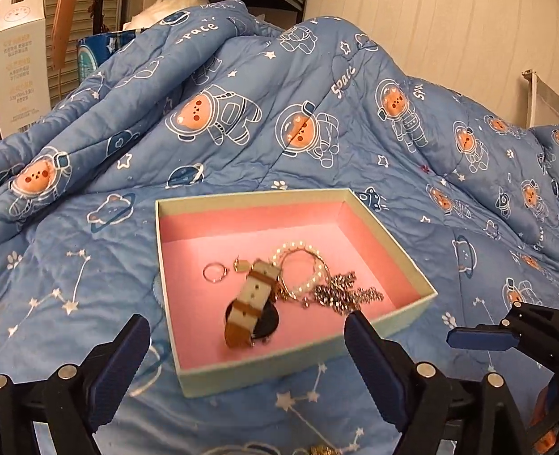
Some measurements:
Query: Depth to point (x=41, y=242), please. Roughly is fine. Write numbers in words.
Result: seven inches
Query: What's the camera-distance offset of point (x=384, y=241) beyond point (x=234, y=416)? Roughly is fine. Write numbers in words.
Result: four inches
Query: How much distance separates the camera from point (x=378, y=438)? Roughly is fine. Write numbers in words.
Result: five inches
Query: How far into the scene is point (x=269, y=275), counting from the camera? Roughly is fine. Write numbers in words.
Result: six inches
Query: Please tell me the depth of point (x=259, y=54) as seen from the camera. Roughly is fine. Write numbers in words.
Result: twelve inches
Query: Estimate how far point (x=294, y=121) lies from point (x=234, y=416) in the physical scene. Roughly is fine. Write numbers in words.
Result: thirteen inches
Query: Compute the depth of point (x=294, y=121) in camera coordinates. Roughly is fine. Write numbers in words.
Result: fourteen inches
